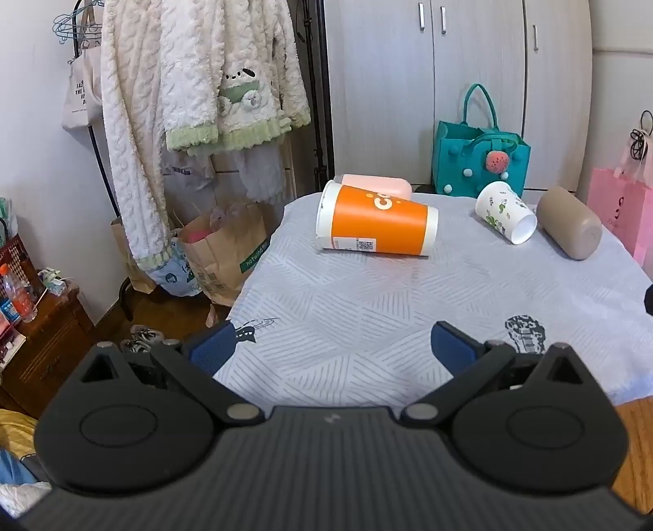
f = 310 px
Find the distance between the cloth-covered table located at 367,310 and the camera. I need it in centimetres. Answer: Estimated at 29.5cm.
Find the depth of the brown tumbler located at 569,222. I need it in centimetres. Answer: The depth is 32.4cm.
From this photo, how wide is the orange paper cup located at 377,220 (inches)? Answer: It's about 2.7in across.
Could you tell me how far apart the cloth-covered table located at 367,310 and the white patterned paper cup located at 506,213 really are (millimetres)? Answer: Roughly 246mm.
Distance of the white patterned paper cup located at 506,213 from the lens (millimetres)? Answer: About 368mm.
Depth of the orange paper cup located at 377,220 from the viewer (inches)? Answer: It's 13.2in away.
